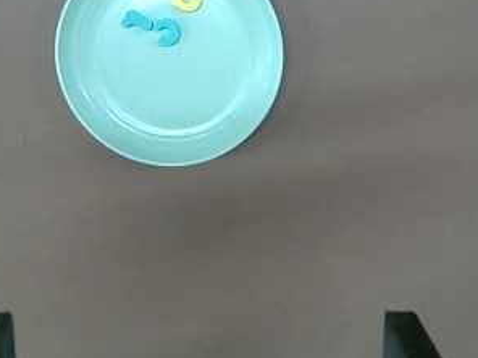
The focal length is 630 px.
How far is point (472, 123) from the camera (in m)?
0.578
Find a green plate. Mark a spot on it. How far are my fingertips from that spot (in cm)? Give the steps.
Where the fingertips would meet: pixel (201, 325), depth ≈ 16.4 cm
Green plate: pixel (205, 107), depth ≈ 56.7 cm
Forward = object depth - fingertip depth = 56.7 - 16.4 = 40.3 cm
Right of the fingertips ≈ -2.1 cm
Down from the fingertips ≈ -4.6 cm
Straight-line distance = √(forward² + right² + down²) = √(40.3² + (-2.1)² + (-4.6)²) = 40.6 cm
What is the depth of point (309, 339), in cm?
61.5
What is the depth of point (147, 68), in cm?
56.2
